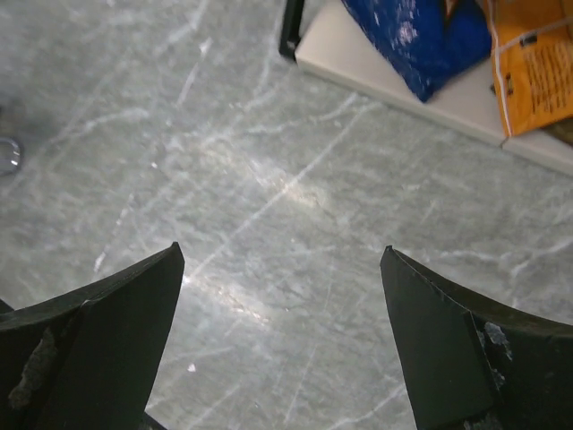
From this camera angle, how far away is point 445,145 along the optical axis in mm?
355

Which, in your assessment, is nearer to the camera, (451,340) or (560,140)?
(451,340)

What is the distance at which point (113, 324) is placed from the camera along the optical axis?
0.094 meters

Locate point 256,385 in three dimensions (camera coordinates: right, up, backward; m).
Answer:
(-0.038, -0.182, -0.369)

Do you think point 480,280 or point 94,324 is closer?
point 94,324

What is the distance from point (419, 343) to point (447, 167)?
0.937 feet

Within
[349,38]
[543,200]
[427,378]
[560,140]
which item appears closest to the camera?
[427,378]

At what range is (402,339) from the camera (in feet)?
0.403

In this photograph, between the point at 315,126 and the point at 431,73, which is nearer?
the point at 431,73

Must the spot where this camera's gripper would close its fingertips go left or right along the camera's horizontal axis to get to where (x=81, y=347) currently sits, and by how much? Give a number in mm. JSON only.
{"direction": "left", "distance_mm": 44}

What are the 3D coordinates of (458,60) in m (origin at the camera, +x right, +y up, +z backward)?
(0.153, 0.141, -0.322)

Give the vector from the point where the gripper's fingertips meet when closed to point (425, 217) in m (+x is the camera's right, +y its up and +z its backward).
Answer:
(0.138, 0.014, -0.202)

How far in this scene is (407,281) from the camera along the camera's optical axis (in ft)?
0.382

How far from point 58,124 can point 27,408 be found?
0.523m

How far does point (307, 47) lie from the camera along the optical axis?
14.85 inches

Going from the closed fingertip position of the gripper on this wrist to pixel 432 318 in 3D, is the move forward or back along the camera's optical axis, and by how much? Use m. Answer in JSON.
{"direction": "back", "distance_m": 0.054}

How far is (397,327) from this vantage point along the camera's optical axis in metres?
0.128

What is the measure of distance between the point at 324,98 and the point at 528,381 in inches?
14.59

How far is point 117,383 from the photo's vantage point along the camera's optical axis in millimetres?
97

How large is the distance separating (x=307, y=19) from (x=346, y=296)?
0.305m

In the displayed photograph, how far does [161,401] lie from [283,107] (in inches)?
14.20

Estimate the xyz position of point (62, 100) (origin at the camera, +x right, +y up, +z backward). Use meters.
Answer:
(-0.323, 0.157, -0.487)

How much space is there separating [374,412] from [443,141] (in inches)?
10.89

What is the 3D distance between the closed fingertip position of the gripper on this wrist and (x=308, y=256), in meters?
0.228

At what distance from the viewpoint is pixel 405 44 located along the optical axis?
33.1cm

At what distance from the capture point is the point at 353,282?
0.359 meters

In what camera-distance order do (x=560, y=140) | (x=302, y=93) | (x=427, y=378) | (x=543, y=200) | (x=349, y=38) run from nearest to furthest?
(x=427, y=378) → (x=560, y=140) → (x=543, y=200) → (x=349, y=38) → (x=302, y=93)
